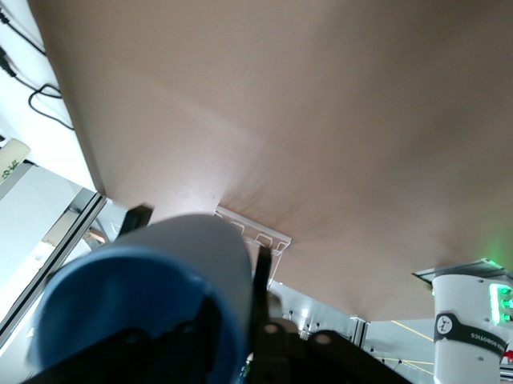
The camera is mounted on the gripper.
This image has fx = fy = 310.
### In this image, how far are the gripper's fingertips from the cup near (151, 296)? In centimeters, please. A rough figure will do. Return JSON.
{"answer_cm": 6}

